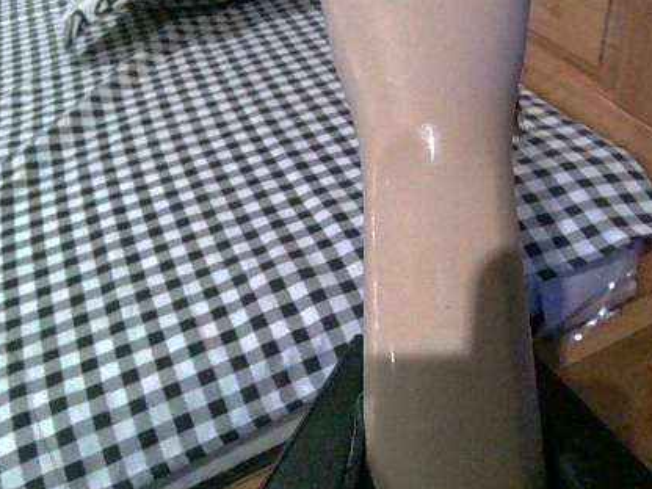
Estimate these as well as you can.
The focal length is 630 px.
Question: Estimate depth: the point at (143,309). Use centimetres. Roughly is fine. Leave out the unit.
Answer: 42

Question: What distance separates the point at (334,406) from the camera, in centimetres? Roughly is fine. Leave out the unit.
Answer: 8

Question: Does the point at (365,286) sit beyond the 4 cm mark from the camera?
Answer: yes

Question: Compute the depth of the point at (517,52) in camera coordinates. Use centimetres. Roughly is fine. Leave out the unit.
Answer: 10

